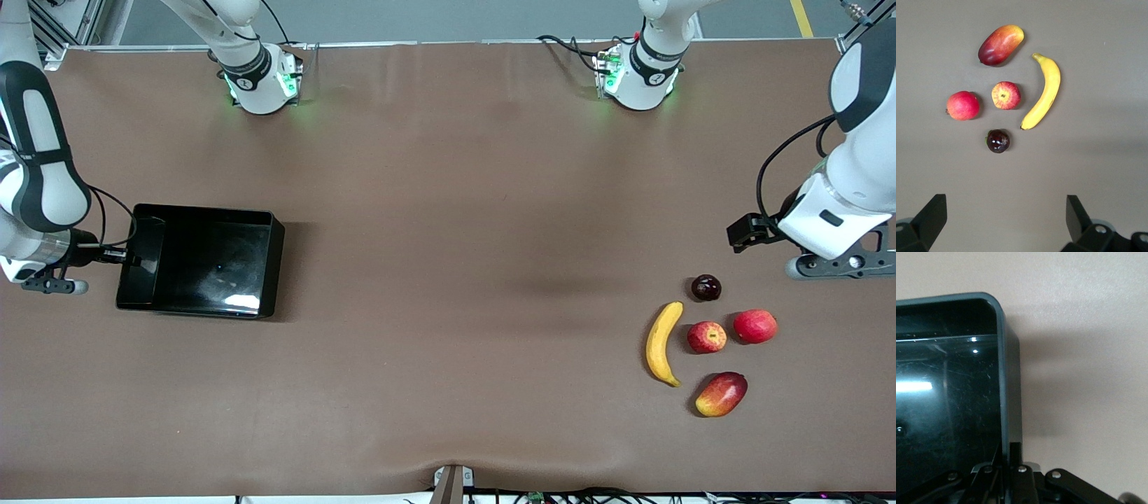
Q: Under 30 cm from the camera, the spot at column 918, row 117?
A: no
Q: Based on this photo, what's the distance between the plum at column 999, row 141 and the mango at column 1001, row 44, in cm?
A: 23.1
Q: Give me the range from the camera to the mango at column 1001, row 44. I need it in cm.
A: 46.8
Q: Estimate, in the real 3D scene, the distance from the banana at column 1044, row 92 to the apple at column 1005, row 94. I need it in cm.
A: 9.3
Q: what depth is the red fruit at column 962, row 105 at
I need it in cm.
A: 49.1
Q: For this image, determine the depth of the plum at column 999, row 141. I need it in cm.
A: 51.0
Q: What's the depth of the banana at column 1044, row 92 in this frame, in cm?
A: 49.2
